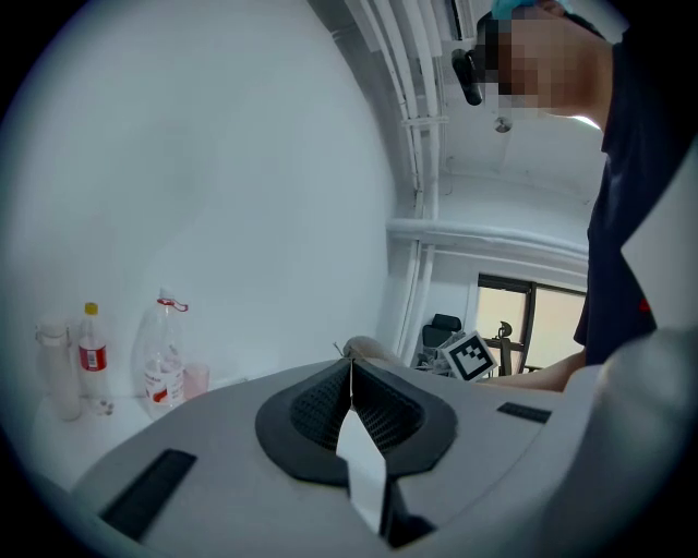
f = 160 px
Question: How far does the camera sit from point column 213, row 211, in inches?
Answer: 14.1 inches.

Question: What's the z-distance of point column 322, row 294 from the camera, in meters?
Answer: 0.910 meters.

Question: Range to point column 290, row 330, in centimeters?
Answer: 71.8 centimeters.

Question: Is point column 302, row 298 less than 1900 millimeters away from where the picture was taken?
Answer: Yes.

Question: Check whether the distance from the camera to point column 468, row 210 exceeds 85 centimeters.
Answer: Yes.

